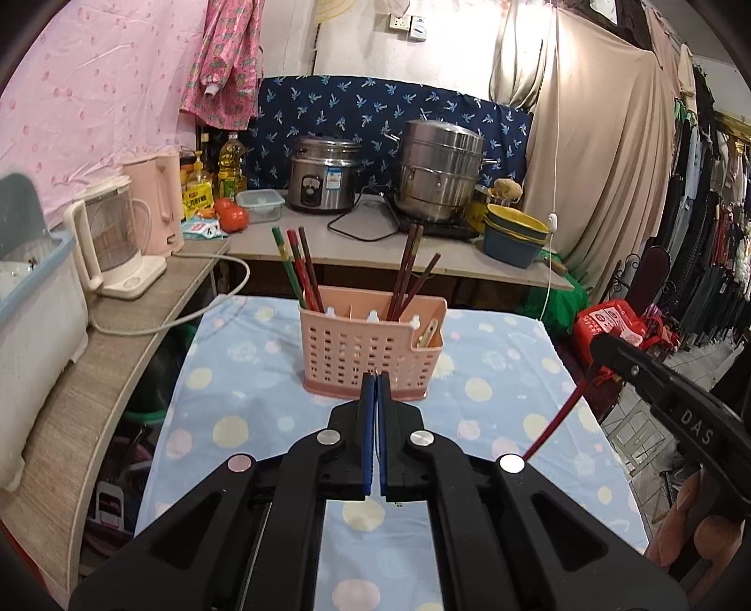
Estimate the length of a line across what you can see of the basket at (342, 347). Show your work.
True size ≈ 18.0 cm
Edge pixels: (302, 339), (440, 352)
Apparent size = √((440 − 302)² + (352 − 339)²) = 139 px
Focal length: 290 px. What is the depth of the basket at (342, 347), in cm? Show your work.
Distance = focal length × true size ÷ apparent size = 290 × 18.0 ÷ 139 = 37.6 cm
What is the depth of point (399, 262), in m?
0.740
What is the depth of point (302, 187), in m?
0.881
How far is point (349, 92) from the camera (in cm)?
92.5
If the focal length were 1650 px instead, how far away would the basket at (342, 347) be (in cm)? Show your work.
Distance = focal length × true size ÷ apparent size = 1650 × 18.0 ÷ 139 = 213.7 cm
